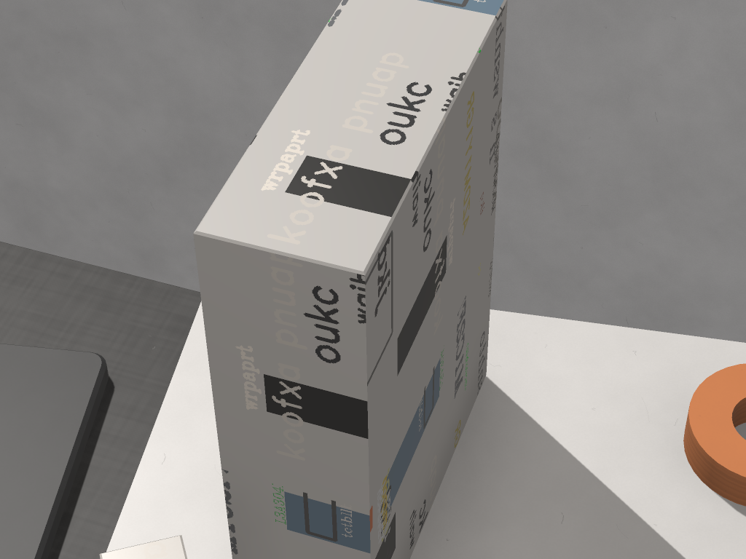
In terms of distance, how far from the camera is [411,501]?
0.670m

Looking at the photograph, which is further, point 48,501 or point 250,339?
point 48,501

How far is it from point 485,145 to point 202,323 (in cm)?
21.2

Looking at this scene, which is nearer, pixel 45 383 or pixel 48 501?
pixel 48 501

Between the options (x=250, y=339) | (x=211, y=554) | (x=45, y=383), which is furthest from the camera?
(x=45, y=383)

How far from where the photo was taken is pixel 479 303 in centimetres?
71.2

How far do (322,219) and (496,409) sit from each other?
249 millimetres

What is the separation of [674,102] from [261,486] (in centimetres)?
56.0

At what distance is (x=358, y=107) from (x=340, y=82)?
1.6cm

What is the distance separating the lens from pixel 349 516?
0.606 m

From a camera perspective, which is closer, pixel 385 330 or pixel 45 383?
pixel 385 330

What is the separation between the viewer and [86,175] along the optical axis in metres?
1.330

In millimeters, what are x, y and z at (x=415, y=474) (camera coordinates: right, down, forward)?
(17, 80, 665)

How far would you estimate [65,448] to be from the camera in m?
0.728

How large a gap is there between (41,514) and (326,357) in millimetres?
213

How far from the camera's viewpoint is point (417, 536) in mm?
699

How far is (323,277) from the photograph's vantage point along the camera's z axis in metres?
0.522

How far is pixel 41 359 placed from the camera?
767 mm

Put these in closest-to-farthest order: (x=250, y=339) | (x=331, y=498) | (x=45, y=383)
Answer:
(x=250, y=339)
(x=331, y=498)
(x=45, y=383)

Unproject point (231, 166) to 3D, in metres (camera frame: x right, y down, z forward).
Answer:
(-0.110, -0.088, 1.265)

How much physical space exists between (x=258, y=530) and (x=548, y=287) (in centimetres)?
63.4

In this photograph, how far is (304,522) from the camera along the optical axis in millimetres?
619

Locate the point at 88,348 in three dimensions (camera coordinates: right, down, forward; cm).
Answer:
(-13.7, 3.3, 78.8)
